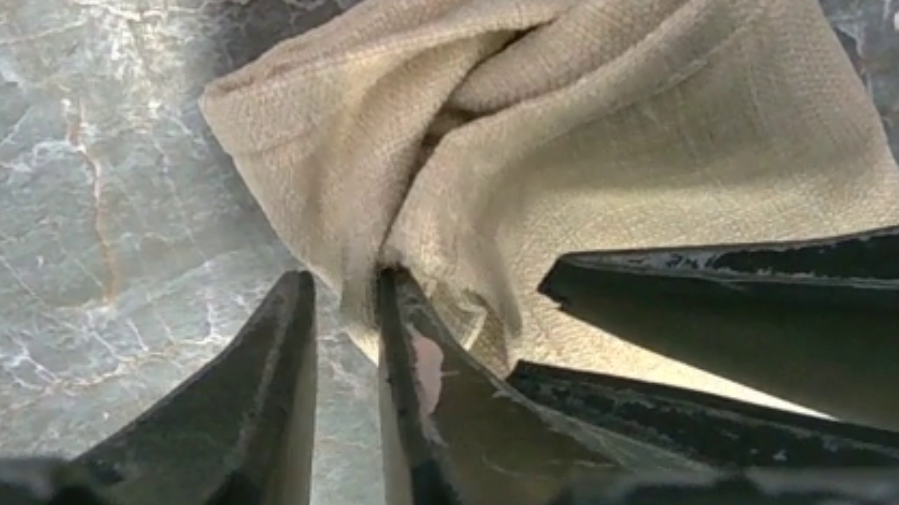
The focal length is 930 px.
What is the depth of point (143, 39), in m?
0.151
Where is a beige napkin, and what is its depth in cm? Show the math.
Pixel: (586, 93)
Endpoints: (345, 321), (834, 37)
Span in the image = √((834 − 345)² + (321 − 37)²) = 565 px
Actual span ≈ 8.6 cm
Depth = focal length × actual span ÷ span in the image = 930 × 8.6 ÷ 565 = 14.2 cm
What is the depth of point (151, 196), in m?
0.165
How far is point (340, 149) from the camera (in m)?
0.145
